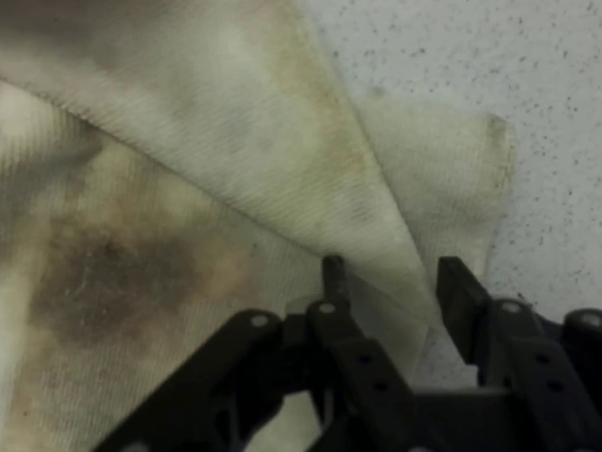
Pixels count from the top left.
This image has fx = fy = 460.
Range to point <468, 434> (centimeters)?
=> 8.5 cm
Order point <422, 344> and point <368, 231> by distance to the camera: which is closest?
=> point <368, 231>
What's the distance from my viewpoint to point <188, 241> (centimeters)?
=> 18.1 cm
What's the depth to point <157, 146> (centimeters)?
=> 15.7 cm
